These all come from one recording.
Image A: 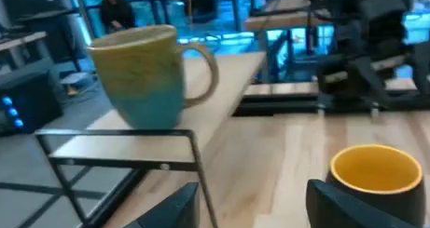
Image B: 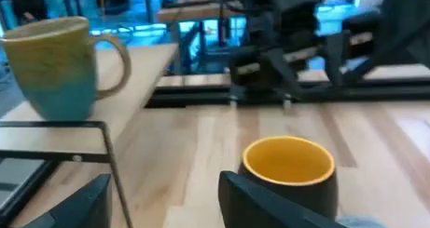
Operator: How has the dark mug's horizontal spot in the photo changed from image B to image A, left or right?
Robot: Right.
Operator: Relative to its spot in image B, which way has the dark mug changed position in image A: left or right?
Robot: Right.
